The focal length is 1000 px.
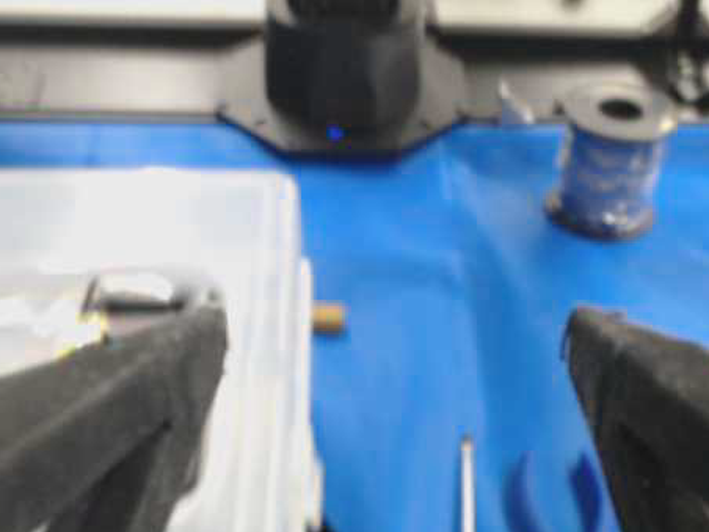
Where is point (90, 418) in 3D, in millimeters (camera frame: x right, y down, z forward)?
(-30, 17, 112)

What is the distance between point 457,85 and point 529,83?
67 millimetres

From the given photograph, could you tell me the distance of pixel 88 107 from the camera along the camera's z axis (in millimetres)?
760

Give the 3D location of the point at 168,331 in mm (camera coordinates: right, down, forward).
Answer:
(-27, 10, 145)

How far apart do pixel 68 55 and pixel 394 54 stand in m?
0.290

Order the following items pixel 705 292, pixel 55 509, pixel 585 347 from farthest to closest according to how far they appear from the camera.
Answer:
pixel 705 292 → pixel 585 347 → pixel 55 509

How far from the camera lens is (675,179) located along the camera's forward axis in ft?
2.325

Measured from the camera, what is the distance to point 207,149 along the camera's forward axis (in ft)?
2.368

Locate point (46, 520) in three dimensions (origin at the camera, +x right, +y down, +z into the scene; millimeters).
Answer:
(-31, 26, 101)

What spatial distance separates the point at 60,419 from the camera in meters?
0.107

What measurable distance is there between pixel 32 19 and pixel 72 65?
0.221 feet

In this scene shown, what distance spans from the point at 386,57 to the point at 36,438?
2.028 feet

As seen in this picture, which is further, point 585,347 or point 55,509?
point 585,347

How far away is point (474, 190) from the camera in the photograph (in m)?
0.687

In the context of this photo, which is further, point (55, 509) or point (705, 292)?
point (705, 292)

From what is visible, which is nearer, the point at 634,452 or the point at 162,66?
the point at 634,452

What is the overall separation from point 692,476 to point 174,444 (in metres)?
0.073

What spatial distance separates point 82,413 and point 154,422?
25 millimetres

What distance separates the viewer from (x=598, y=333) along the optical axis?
14.3 centimetres

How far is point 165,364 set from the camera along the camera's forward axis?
0.446 feet

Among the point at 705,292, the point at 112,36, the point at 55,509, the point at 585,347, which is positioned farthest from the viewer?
the point at 112,36

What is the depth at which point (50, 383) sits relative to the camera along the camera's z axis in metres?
0.120

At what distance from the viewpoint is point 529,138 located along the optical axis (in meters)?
0.735
